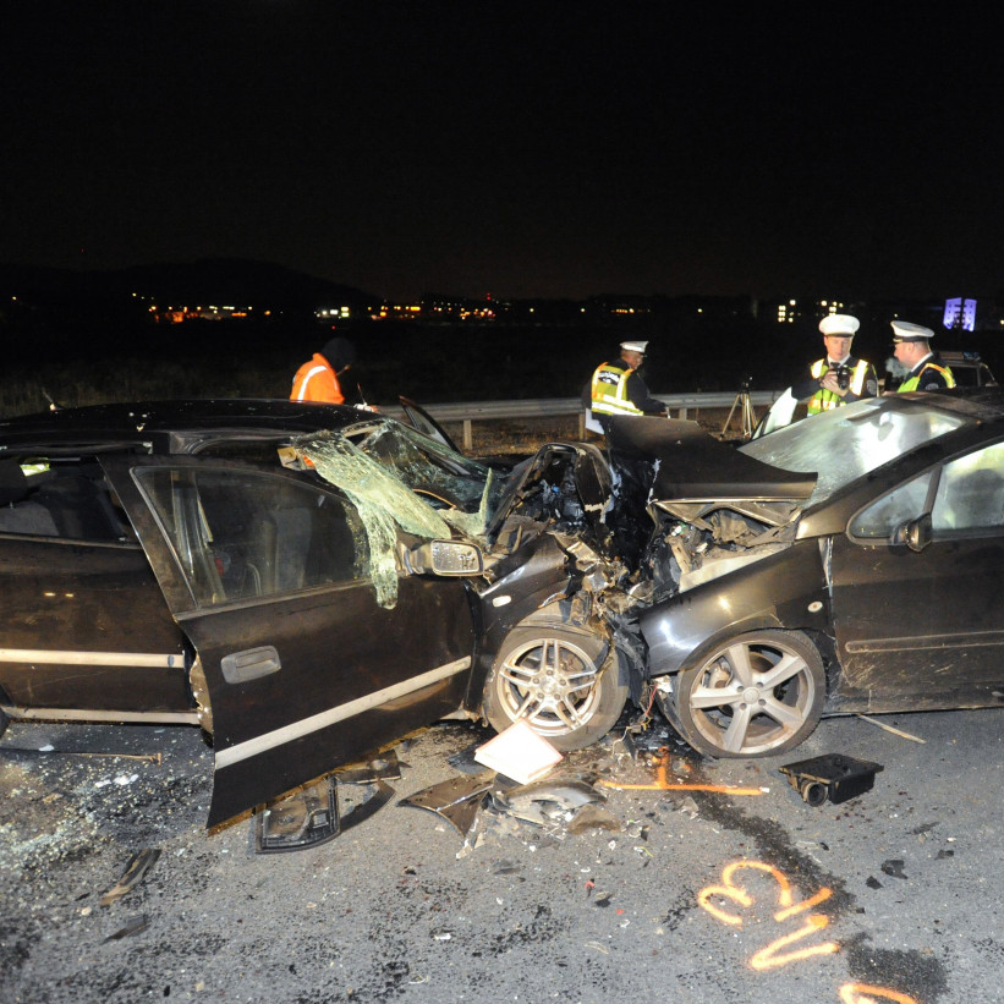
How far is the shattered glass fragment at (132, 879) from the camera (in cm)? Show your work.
Opposite edges: (153, 848), (108, 905)
Real size ≈ 24.9 cm
Apparent size = sqrt((153 - 108)^2 + (905 - 848)^2) = 73 px
Focal length ≈ 880 px
Depth = focal length * real size / apparent size = 880 * 24.9 / 73 = 300.2 cm
